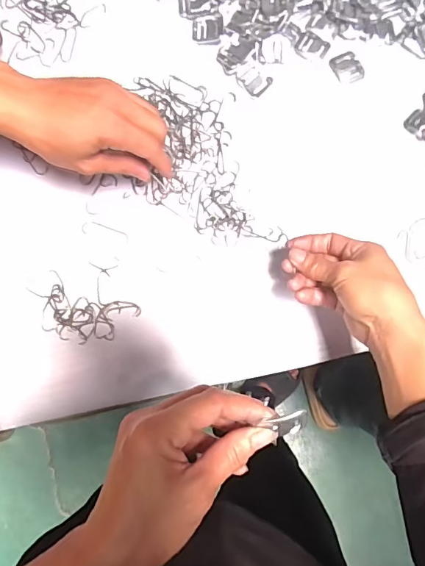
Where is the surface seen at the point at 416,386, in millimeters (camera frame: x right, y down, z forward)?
(137, 69, 298)

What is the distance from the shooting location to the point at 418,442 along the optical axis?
279 millimetres

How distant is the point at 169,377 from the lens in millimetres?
420

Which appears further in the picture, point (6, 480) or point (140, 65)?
point (6, 480)

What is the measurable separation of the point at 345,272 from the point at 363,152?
188 millimetres

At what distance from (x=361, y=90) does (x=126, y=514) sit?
1.504ft

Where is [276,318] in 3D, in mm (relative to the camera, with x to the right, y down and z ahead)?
(63, 35, 433)

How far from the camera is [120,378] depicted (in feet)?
1.329

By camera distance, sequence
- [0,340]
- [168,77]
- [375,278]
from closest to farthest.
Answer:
[375,278] < [0,340] < [168,77]

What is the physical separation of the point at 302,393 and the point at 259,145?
86.6cm

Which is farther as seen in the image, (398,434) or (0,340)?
(0,340)

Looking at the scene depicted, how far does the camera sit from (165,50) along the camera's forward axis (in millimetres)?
469

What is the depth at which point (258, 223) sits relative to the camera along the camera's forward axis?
441 mm

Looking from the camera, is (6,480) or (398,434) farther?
(6,480)

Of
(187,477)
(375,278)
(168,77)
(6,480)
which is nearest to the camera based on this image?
(187,477)

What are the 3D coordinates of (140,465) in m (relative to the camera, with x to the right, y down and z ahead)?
(-0.038, 0.097, 0.235)

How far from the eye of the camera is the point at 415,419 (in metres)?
0.284

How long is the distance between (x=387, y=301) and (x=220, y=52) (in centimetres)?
31.7

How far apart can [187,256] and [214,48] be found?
225 millimetres

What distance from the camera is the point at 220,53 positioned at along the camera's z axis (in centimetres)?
46.6

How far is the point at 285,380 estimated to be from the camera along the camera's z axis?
1148 millimetres

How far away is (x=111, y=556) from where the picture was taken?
0.733 ft

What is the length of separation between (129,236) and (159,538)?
0.279 m
